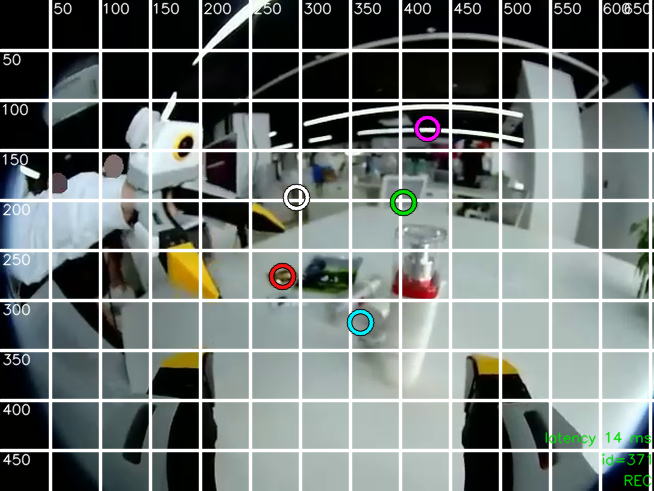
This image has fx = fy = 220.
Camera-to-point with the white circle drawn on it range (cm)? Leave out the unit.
360

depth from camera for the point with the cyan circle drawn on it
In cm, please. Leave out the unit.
31

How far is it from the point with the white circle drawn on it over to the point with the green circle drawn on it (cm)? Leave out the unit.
228

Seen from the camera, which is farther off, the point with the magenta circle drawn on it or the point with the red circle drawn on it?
point with the magenta circle drawn on it

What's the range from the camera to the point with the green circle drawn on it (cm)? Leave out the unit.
182

